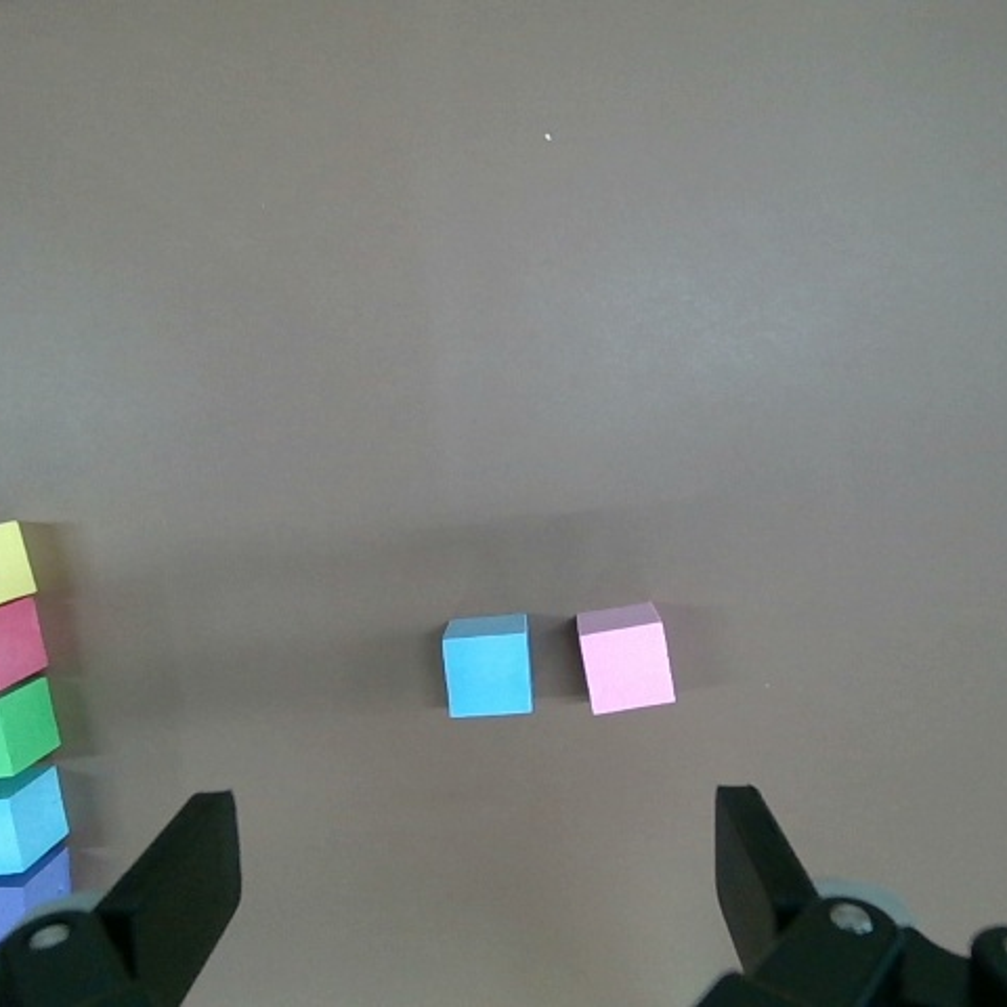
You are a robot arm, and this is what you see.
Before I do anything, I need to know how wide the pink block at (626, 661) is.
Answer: 6.0 cm.
